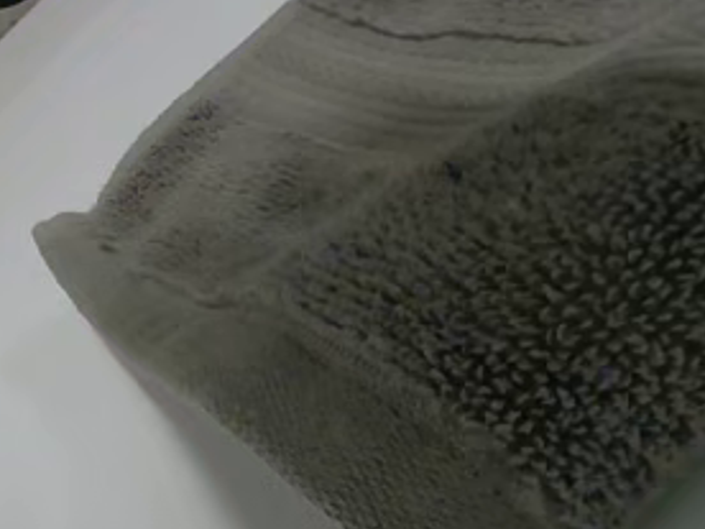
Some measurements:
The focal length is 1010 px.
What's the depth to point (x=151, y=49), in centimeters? Depth: 44.3 cm.
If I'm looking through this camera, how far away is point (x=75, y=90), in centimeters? The camera is 47.3 cm from point (x=75, y=90).
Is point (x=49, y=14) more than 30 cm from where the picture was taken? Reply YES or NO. YES
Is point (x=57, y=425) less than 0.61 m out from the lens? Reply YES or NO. YES
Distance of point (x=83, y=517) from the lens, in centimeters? Somewhere near 24.3 cm.
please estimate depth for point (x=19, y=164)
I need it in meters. Looks like 0.454 m.
